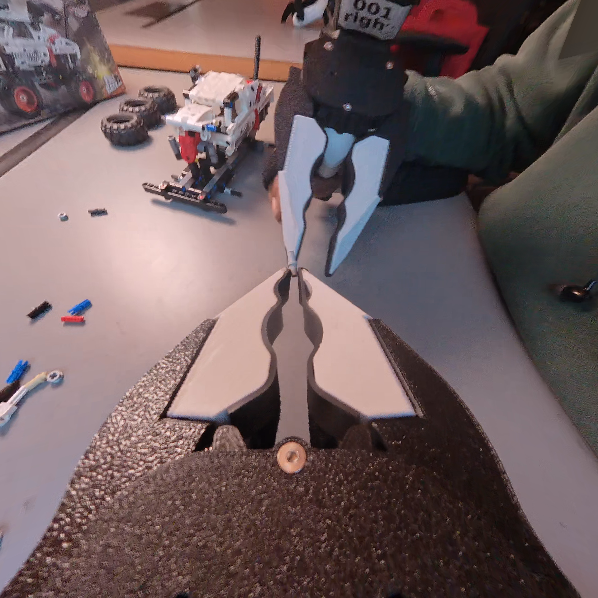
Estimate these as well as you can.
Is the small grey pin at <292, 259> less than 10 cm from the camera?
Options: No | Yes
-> No
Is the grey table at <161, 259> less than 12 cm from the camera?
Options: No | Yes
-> No
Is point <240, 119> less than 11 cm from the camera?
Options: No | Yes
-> No
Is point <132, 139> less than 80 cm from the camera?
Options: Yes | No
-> Yes
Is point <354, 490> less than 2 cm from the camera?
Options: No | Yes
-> No
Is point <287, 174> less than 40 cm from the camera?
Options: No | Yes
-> Yes
